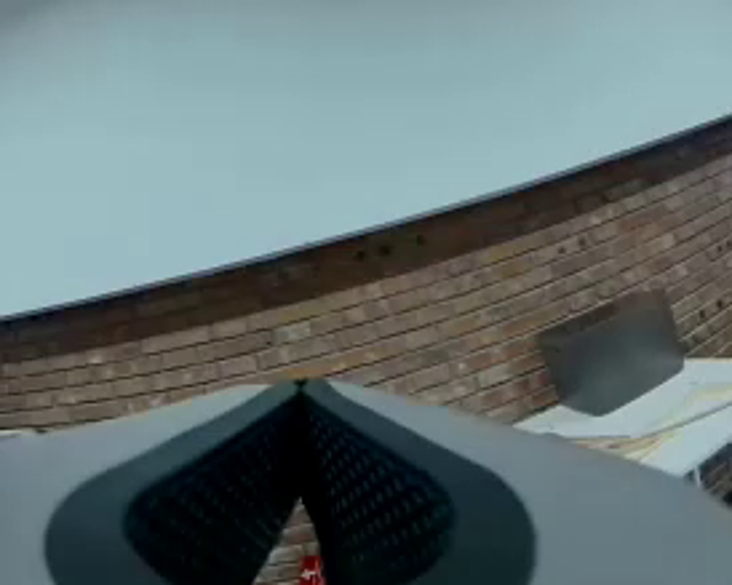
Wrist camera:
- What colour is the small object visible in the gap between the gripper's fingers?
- The small object visible between the fingers is red.
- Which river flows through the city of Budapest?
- The Danube flows through Budapest.
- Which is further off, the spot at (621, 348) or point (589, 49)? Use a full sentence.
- Of the spot at (621, 348) and point (589, 49), the more distant from the viewpoint is point (589, 49).
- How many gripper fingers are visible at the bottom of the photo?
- Two fingers.
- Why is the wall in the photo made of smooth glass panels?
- The wall is not made of glass panels, as it has the appearance of brickwork.
